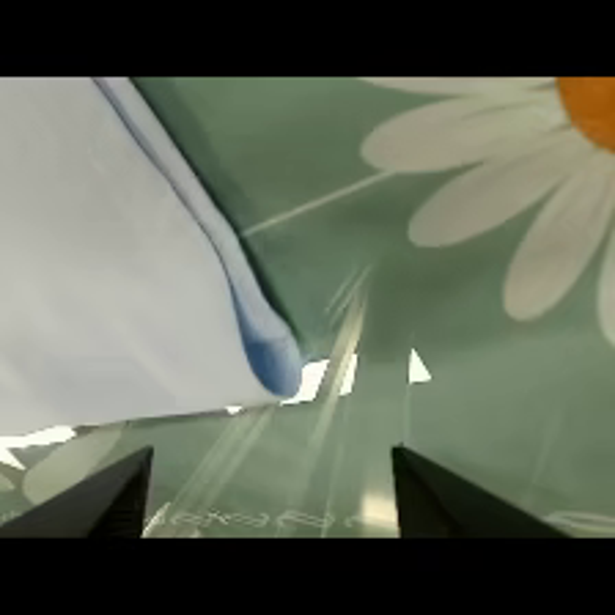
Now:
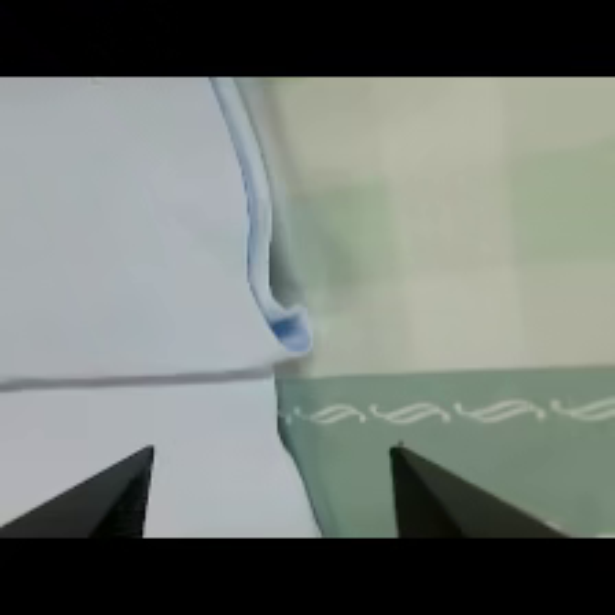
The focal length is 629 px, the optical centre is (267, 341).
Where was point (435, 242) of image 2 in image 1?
out of view
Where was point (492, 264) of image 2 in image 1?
out of view
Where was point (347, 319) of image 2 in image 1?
out of view
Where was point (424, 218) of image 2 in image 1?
out of view
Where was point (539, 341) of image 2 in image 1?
out of view
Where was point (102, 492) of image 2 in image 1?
on the gripper
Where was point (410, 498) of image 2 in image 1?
on the gripper
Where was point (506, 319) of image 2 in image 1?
out of view
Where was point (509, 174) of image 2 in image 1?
out of view
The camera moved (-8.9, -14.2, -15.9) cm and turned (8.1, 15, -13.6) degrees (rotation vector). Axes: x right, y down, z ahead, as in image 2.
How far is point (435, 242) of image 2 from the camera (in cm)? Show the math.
Same point in image 1: out of view, so can't triangulate
Depth by eye ≈ 23.9 cm
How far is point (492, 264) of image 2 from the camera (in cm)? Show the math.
Same point in image 1: out of view, so can't triangulate
Depth by eye ≈ 23.5 cm
